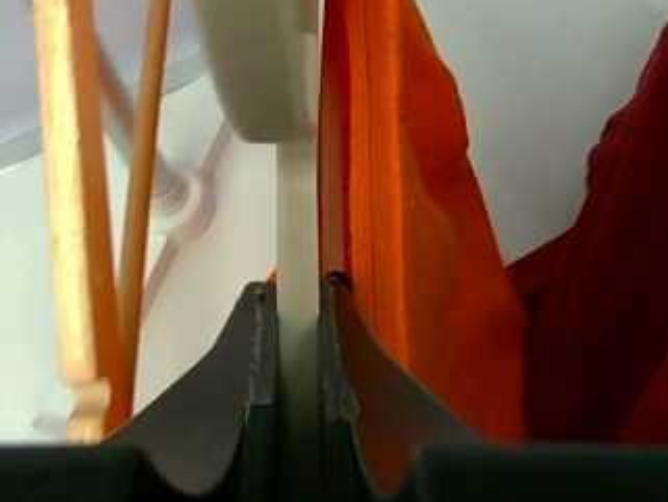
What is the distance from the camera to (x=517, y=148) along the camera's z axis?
23.01 inches

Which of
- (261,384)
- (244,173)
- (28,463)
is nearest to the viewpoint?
(28,463)

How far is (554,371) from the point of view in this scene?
0.437 m

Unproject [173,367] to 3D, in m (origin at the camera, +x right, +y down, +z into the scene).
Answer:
(-0.107, 0.078, 0.548)

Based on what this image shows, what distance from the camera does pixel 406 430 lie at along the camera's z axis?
0.085 meters

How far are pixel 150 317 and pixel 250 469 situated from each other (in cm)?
49.7

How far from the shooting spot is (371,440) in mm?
82

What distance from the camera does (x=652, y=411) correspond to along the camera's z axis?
299mm

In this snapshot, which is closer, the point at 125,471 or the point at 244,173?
the point at 125,471

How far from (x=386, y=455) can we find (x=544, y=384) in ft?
1.258

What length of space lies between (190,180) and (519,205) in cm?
23.1

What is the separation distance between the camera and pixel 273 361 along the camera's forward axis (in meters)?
0.112

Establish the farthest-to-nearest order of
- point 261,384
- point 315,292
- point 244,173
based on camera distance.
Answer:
point 244,173 → point 315,292 → point 261,384

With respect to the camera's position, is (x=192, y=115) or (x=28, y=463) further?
(x=192, y=115)

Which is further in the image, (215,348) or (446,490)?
(215,348)

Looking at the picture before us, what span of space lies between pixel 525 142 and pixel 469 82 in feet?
0.220

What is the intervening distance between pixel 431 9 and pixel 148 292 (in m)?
0.315

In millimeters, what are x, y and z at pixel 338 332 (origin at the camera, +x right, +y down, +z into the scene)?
(1, 12, 119)

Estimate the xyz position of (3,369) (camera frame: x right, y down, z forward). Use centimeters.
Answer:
(-23.0, 8.2, 56.2)

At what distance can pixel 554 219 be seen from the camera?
1.826ft

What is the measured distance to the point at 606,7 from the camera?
626 mm

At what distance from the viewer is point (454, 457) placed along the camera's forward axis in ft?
0.128
